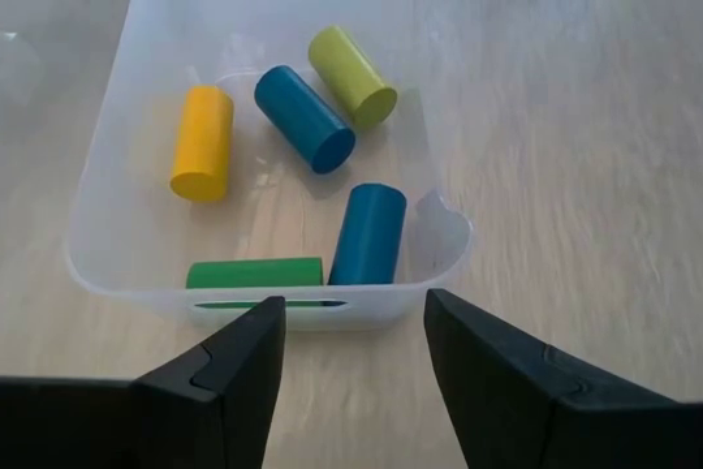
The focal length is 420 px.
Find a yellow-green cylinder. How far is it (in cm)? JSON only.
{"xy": [363, 91], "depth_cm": 22.5}
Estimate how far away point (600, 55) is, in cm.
26.7
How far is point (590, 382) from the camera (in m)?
0.060
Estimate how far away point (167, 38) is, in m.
0.244
